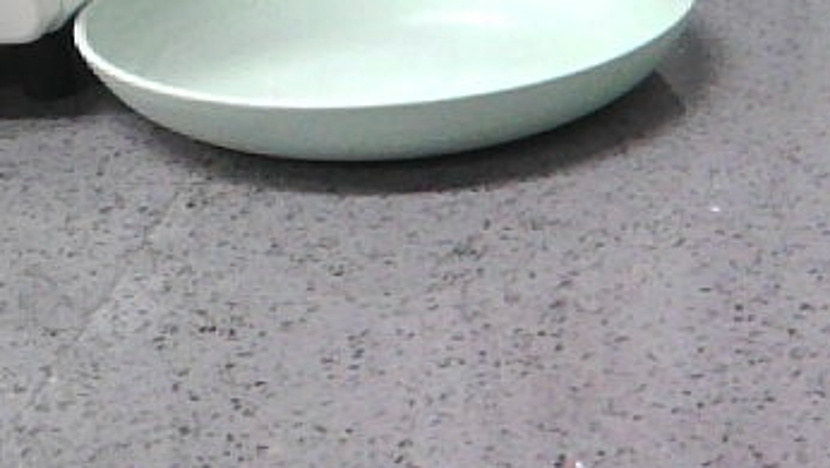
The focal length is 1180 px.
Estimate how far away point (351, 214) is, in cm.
31.4
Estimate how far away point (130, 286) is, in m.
0.288
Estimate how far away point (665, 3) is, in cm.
39.4
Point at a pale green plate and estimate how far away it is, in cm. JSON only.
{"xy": [420, 32], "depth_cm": 42.0}
